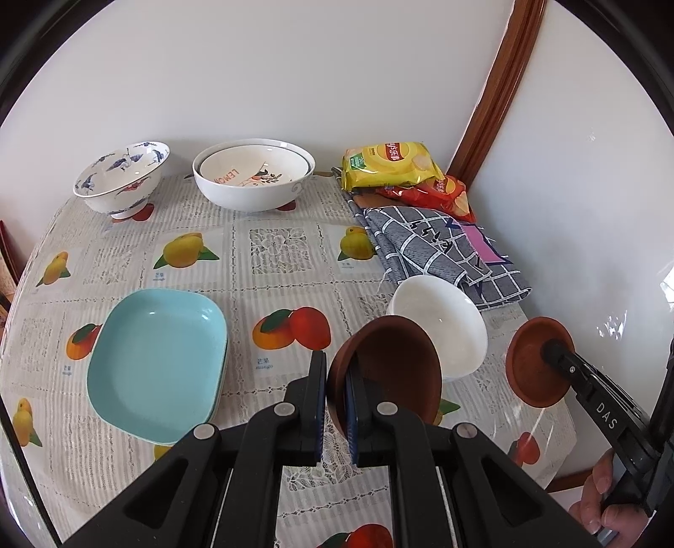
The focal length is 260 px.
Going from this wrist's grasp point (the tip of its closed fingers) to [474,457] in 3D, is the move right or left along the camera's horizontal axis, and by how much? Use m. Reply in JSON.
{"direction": "right", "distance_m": 0.038}

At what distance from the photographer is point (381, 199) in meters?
0.466

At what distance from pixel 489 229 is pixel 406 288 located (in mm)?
471

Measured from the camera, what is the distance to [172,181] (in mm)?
393

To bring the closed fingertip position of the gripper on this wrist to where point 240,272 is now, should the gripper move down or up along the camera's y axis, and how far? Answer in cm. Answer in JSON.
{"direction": "up", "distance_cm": 6.1}

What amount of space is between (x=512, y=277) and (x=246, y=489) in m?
0.467

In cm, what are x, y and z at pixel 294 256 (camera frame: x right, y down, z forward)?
(-5.1, -5.0, 34.1)

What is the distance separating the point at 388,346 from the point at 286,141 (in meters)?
0.475

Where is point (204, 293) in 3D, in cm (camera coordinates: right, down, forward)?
(-14.7, 0.0, 27.3)

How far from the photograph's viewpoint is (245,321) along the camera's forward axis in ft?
0.873

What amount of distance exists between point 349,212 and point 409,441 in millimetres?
412

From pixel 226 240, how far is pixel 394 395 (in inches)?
11.50

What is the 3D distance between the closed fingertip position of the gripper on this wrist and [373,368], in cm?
2.3

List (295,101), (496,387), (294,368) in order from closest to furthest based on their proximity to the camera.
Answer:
(294,368)
(496,387)
(295,101)

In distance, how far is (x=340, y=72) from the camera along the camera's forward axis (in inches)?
14.12

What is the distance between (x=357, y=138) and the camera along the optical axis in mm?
487

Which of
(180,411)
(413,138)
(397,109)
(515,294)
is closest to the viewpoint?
(180,411)

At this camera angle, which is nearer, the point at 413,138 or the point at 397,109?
the point at 397,109

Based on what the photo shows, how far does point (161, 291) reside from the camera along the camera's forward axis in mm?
219

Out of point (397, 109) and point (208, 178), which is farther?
point (397, 109)

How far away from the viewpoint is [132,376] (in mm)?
186

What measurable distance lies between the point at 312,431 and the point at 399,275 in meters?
0.282

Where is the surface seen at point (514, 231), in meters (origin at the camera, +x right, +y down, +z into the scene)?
(0.437, -0.150, 0.498)

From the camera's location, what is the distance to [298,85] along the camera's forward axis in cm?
36.4

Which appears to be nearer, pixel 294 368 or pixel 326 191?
pixel 294 368

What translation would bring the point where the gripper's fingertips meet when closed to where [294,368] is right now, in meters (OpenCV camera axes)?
(-0.038, 0.039, 0.118)

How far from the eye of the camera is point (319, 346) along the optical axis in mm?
269
